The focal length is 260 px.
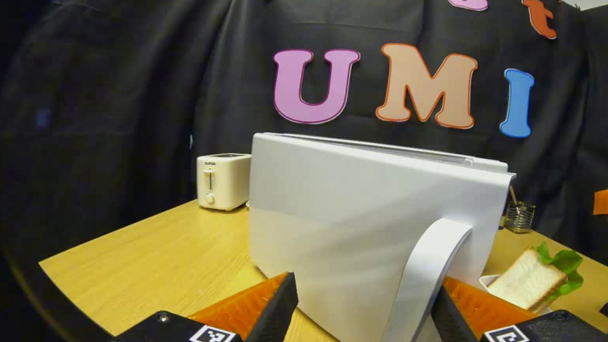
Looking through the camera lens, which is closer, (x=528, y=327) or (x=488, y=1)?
(x=528, y=327)

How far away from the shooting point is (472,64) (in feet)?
2.074

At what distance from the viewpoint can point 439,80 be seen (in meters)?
0.667

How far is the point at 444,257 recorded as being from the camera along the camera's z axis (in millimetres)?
103

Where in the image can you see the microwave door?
(360, 233)

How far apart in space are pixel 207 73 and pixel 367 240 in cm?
97.4

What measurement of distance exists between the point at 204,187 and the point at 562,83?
1373mm

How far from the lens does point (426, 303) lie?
0.341 ft

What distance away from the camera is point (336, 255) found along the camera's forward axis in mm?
196

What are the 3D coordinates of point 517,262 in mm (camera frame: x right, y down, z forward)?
(291, 156, 237)

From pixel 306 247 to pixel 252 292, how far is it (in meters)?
0.118

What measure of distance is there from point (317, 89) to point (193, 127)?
0.510 m

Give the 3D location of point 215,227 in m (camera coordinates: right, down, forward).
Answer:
(-0.217, 0.152, 0.568)

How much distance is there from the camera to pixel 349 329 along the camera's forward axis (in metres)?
0.188

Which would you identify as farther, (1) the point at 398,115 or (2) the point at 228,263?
(1) the point at 398,115

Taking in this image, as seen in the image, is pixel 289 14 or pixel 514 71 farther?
pixel 289 14

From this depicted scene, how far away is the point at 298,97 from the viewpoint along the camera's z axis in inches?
31.60

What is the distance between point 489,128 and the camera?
0.664m
